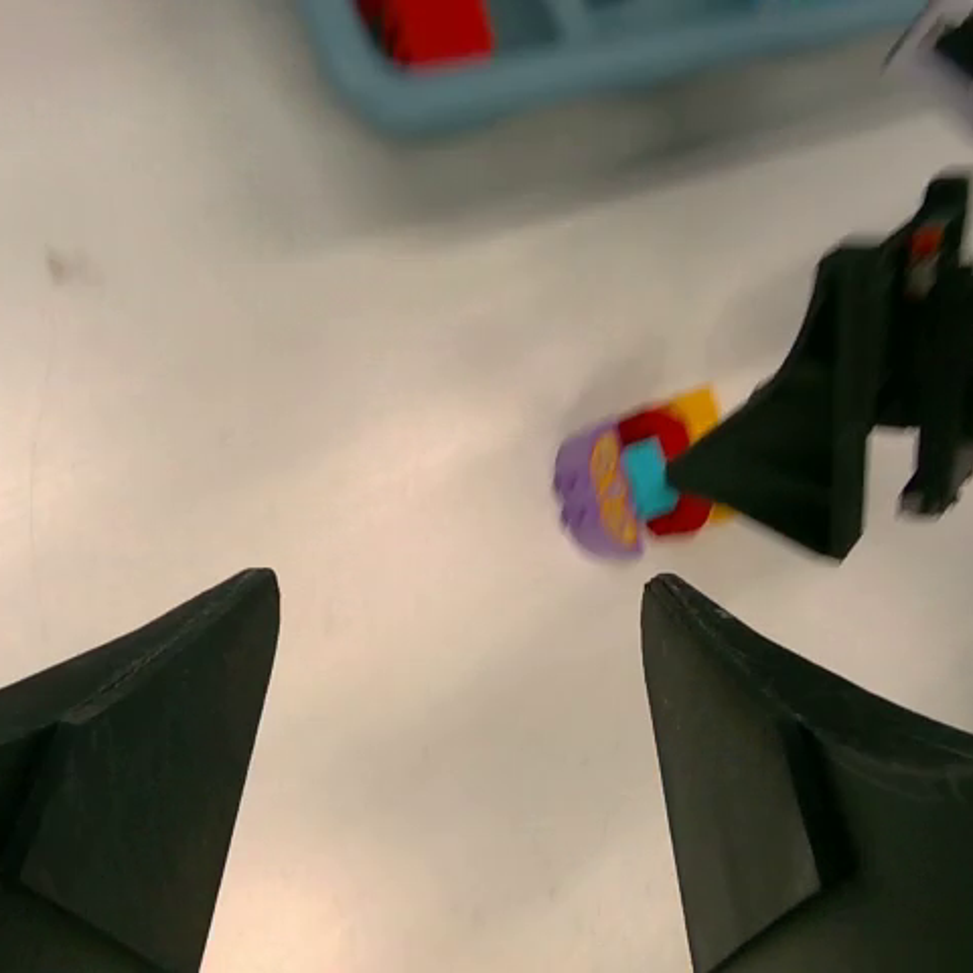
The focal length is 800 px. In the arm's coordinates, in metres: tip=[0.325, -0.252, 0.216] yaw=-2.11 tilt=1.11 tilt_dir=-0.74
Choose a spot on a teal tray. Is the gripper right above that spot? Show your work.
Teal tray: at (534, 71)
Spot straight below the gripper: (295, 622)
Offset right in the image ≈ 0.065 m
Offset up in the image ≈ 0.203 m
Image right, in the arm's axes = (cos(yaw), sin(yaw)) = (cos(-2.11), sin(-2.11)) = (-0.513, -0.858)
Image up, in the arm's axes = (-sin(yaw), cos(yaw)) = (0.858, -0.513)
Move = offset right × image right + offset up × image up = 0.065 × (-0.513, -0.858) + 0.203 × (0.858, -0.513) = (0.141, -0.160) m
Goal = tip + move = (0.325, -0.252) + (0.141, -0.160) = (0.466, -0.412) m
Length of the move = √(0.141² + (-0.160)²) = 0.213 m
Lined up (within 0.02 m)? 0.213 ≥ 0.02, so no
